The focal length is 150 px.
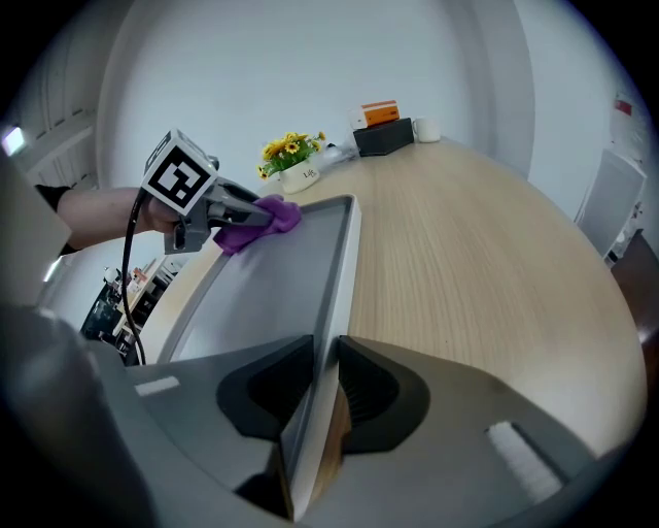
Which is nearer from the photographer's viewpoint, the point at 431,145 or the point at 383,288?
the point at 383,288

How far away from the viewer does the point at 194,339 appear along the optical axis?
153mm

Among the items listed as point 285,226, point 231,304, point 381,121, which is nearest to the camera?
point 231,304

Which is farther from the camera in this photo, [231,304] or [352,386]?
[231,304]

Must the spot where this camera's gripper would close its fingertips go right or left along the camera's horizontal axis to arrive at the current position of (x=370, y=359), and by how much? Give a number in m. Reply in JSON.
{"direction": "right", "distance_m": 0.028}

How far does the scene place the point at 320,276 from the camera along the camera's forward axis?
5.96 inches

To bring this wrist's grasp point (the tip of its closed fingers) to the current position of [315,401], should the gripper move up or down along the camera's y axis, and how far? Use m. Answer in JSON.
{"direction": "down", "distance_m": 0.041}

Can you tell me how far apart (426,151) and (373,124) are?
186mm

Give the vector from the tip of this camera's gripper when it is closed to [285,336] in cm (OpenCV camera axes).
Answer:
(-3.3, 1.3, 2.2)

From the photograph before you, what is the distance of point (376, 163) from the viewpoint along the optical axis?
40.5 centimetres

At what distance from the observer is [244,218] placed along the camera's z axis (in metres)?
0.213

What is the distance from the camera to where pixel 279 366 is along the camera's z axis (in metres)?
0.068

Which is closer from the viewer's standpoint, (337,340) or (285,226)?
(337,340)

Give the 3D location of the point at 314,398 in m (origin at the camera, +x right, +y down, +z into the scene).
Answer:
(-0.010, 0.092, 0.085)

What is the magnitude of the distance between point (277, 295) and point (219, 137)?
3.568 feet

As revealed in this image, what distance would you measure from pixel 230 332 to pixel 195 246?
149 mm

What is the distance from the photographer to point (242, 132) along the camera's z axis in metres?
0.631

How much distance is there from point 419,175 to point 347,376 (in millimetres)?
360

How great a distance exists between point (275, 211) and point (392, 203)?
195 millimetres

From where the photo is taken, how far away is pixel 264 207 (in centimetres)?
24.1

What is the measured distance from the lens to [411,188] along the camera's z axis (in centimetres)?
25.0

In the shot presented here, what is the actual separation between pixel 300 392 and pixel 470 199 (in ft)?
1.009

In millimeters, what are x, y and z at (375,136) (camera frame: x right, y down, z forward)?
(144, -399, 403)

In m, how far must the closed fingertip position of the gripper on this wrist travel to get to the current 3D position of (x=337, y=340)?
0.015

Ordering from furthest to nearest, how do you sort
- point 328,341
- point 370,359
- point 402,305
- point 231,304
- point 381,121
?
point 381,121 > point 231,304 > point 402,305 > point 328,341 > point 370,359

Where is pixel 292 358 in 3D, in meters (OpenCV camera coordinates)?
(-0.021, 0.055, 0.080)

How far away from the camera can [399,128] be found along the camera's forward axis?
15.87 inches
